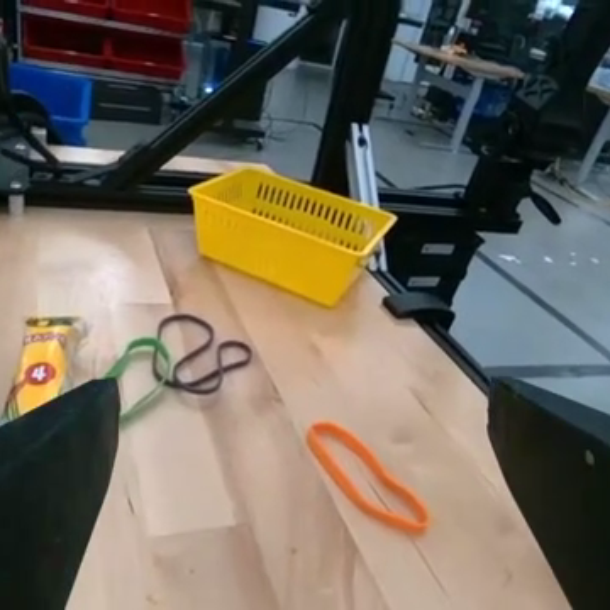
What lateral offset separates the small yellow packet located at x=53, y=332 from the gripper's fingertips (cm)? 12.2 cm left
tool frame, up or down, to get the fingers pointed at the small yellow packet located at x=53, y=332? down
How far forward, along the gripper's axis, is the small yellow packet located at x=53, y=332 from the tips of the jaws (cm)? approximately 17.7 cm
